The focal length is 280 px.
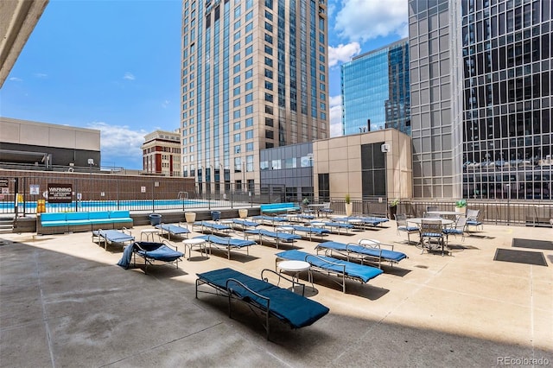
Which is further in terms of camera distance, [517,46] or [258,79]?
[258,79]

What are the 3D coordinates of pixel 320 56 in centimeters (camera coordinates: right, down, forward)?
(1107, -3171, 6919)

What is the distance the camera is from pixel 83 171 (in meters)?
38.1

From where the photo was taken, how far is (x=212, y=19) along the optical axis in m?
65.4

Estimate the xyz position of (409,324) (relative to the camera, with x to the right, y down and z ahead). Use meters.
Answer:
(2.27, 2.41, 4.77)

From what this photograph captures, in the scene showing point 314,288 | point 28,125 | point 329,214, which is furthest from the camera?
point 28,125

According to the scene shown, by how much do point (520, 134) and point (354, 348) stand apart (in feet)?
125

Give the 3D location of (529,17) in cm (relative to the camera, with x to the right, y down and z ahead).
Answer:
(2758, -1815, 3034)

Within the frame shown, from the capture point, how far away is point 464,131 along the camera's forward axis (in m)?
33.0

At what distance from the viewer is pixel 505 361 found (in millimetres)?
3703

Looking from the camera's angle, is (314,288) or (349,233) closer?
(314,288)

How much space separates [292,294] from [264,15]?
61.1 m

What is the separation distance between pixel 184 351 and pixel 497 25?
44359 mm

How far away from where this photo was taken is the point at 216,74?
6338cm

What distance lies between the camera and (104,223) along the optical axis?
15.2 metres

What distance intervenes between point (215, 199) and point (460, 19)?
3683 centimetres

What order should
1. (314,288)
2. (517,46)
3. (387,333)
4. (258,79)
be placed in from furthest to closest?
(258,79)
(517,46)
(314,288)
(387,333)

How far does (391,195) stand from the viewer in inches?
1067

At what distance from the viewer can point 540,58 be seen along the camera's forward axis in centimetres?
2989

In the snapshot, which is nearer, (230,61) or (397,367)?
(397,367)

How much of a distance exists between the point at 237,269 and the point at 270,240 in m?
4.81

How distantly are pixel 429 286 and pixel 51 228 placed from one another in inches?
663

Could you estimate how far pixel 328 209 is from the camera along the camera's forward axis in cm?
2217
